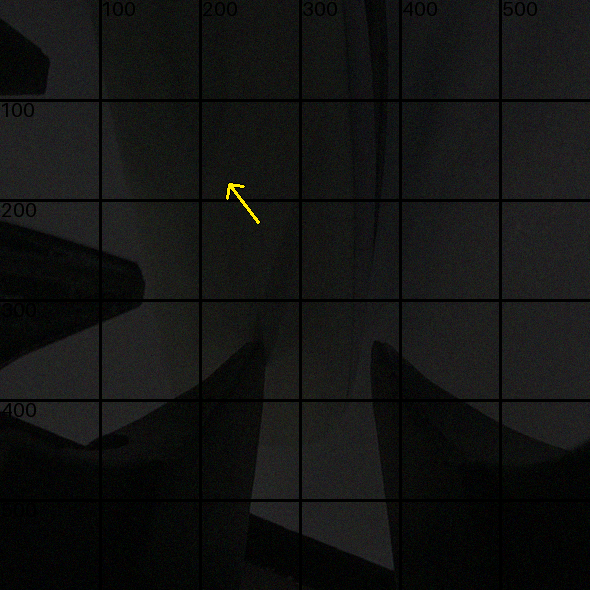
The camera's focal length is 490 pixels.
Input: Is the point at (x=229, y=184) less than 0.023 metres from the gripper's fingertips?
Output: No
